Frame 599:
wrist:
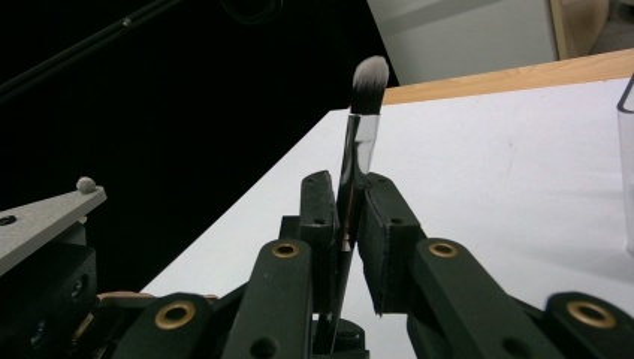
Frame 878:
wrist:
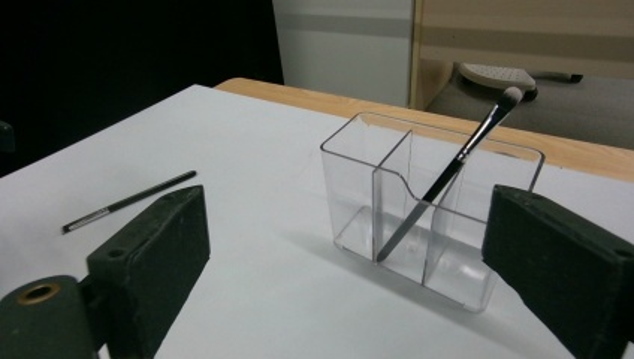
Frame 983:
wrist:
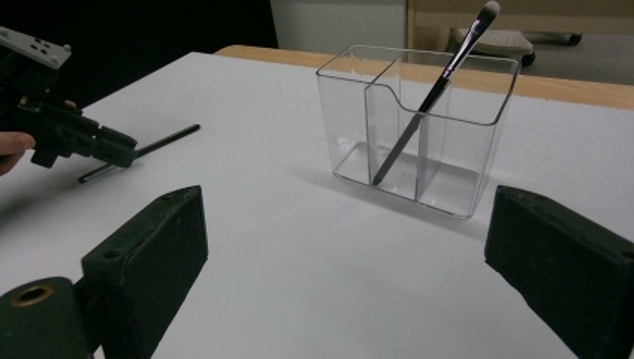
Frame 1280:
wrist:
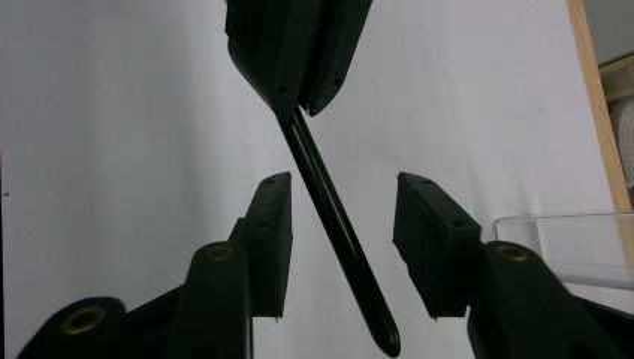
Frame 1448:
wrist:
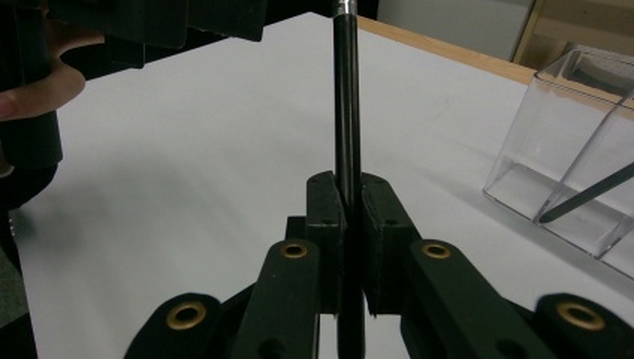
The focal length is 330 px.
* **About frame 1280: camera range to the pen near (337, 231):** 90 millimeters
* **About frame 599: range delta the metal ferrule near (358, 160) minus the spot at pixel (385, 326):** -140 millimeters
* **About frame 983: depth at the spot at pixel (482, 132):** 193 millimeters
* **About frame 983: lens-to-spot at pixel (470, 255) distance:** 224 millimeters
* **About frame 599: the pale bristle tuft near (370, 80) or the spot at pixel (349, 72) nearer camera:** the pale bristle tuft near (370, 80)
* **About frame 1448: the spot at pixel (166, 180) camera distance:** 286 millimeters
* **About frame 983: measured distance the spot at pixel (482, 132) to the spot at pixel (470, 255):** 87 millimeters
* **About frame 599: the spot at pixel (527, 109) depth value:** 332 millimeters
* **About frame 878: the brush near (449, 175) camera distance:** 218 millimeters
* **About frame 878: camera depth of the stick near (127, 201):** 362 millimeters
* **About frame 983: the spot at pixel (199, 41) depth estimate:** 1505 millimeters
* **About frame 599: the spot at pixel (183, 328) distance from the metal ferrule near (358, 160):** 58 millimeters
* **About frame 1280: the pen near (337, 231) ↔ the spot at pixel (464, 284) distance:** 34 millimeters
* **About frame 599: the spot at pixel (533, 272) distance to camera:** 207 millimeters
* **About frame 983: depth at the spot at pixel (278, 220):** 275 millimeters
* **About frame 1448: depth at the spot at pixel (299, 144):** 317 millimeters
